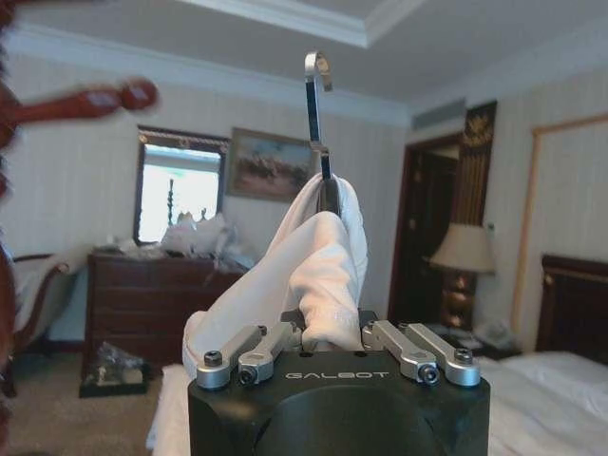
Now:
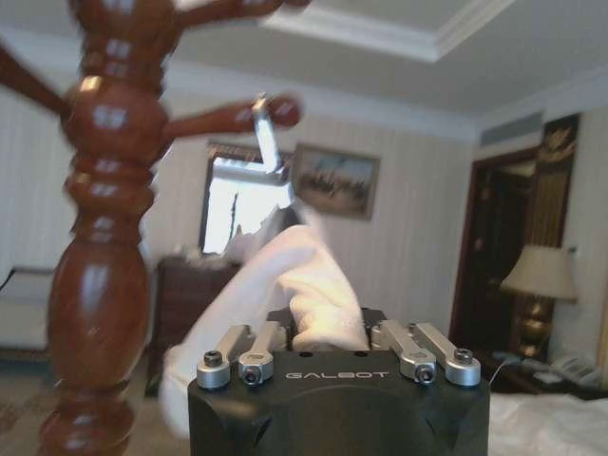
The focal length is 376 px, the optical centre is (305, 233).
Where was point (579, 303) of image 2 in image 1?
[497, 276]
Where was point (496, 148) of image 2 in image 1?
[426, 133]
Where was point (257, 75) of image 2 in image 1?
[189, 56]
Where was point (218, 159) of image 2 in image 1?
[149, 144]
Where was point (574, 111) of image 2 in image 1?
[492, 99]
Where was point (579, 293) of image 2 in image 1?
[497, 266]
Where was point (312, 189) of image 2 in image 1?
[250, 175]
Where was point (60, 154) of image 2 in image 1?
out of view
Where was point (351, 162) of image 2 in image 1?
[289, 147]
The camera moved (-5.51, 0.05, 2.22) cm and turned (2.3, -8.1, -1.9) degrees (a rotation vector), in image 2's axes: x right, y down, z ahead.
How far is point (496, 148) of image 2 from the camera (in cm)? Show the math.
Same point in image 1: (426, 133)
Lens distortion: small
Corrected for the turn = (426, 133) rotated by (-2.3, 8.1, 1.9) degrees = (490, 149)
Disparity in x = 490 - 496 = -6 px, too small to triangulate
Estimated depth ≈ 337.2 cm
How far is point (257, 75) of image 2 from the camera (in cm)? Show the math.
Same point in image 1: (189, 56)
Lens distortion: small
Corrected for the turn = (189, 56) rotated by (-2.3, 8.1, 1.9) degrees = (252, 77)
Disparity in x = 252 - 257 = -5 px, too small to triangulate
Estimated depth ≈ 321.1 cm
